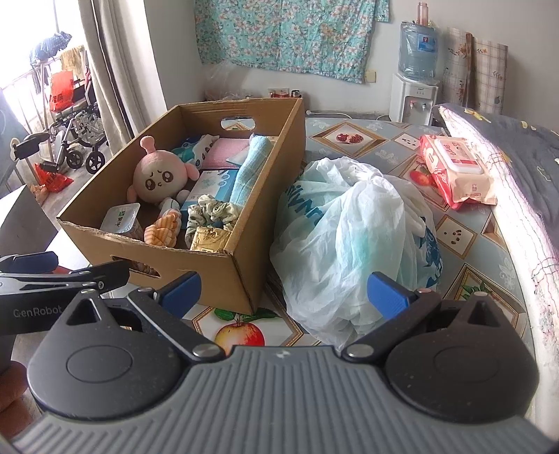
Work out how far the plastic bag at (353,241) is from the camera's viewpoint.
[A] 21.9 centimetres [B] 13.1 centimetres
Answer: A
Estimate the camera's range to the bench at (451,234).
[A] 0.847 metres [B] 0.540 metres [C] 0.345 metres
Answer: C
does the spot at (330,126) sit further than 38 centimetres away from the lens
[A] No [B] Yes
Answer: B
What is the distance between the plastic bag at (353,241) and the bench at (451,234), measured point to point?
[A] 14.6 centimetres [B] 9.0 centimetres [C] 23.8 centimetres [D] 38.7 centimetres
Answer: C
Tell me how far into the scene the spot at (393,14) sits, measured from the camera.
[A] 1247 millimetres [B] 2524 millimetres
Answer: A
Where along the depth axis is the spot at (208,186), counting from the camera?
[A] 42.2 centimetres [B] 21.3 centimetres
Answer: A
